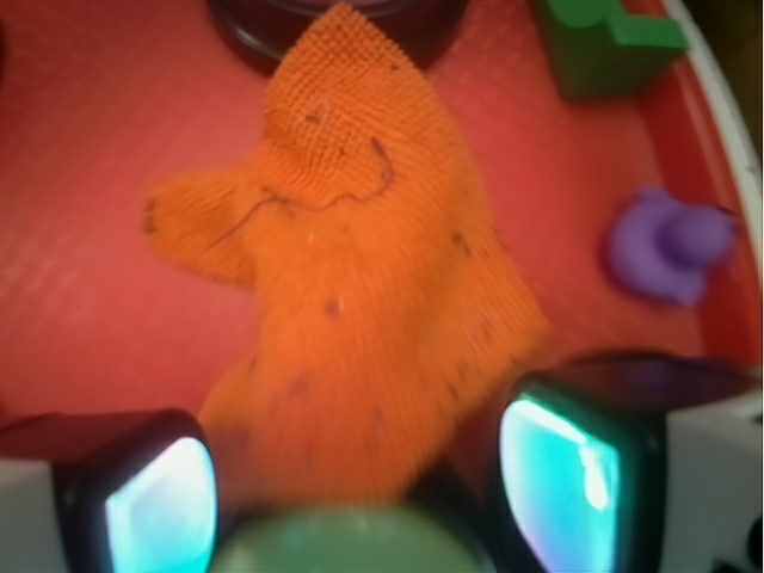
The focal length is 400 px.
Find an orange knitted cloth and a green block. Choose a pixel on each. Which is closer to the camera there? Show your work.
Orange knitted cloth: pixel (358, 299), depth ≈ 7.3 cm
Green block: pixel (604, 41), depth ≈ 10.6 cm
Compare the depths: 7.3 < 10.6
Answer: orange knitted cloth
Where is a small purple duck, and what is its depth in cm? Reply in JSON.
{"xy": [670, 245], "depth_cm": 10.7}
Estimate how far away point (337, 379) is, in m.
0.071
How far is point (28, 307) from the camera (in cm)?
10.8
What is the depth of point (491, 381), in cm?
10.0
